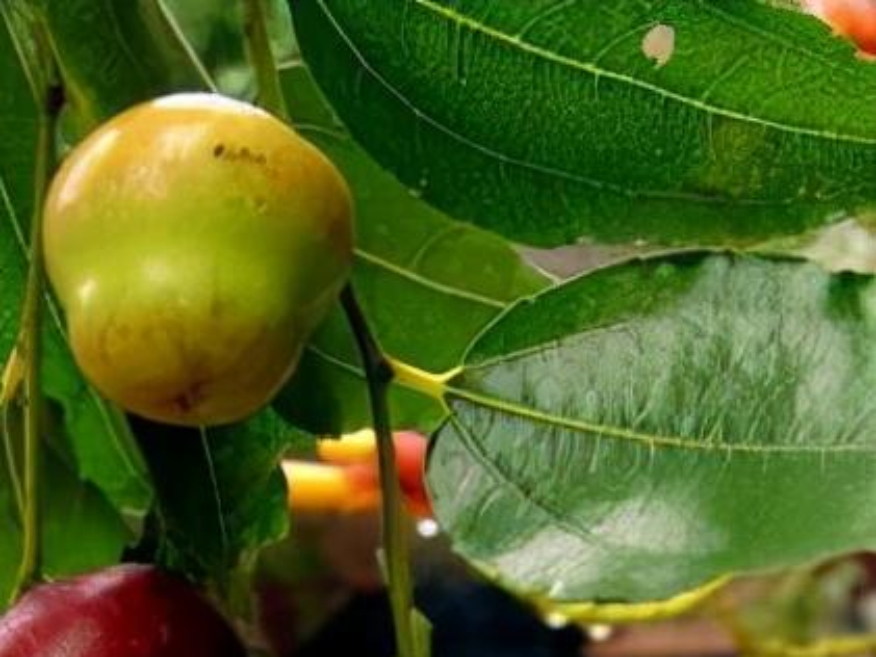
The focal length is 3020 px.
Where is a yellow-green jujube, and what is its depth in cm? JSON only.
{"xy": [194, 256], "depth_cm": 24.4}
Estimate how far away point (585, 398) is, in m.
0.26
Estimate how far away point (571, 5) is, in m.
0.27
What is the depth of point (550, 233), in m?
0.28
